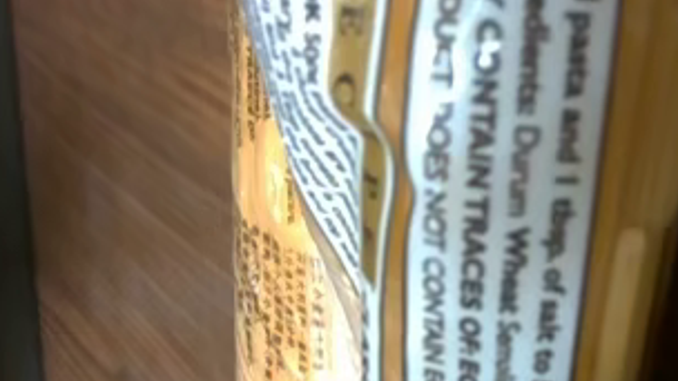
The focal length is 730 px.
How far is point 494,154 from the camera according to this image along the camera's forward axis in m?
0.049

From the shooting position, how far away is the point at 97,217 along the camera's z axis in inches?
9.23

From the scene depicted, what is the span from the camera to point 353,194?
5.9 cm

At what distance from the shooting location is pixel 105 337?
0.249m

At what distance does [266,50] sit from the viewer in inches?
2.59

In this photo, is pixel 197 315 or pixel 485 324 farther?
pixel 197 315

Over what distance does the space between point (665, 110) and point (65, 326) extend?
0.271 m

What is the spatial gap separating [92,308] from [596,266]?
0.749 ft

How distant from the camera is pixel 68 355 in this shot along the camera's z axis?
288 mm

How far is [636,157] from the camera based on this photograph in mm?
48

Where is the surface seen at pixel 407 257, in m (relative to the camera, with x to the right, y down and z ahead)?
(0.005, 0.005, 0.054)

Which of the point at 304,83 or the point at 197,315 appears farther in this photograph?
the point at 197,315

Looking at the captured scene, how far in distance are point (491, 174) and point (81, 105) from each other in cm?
20.0

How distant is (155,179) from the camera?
0.197 meters

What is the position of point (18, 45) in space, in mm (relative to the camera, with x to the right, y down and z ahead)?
(-104, -48, 267)

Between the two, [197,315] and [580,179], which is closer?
[580,179]

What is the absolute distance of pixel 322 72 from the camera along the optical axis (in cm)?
5.8

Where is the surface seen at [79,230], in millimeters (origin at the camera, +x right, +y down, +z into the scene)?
(-81, 13, 250)
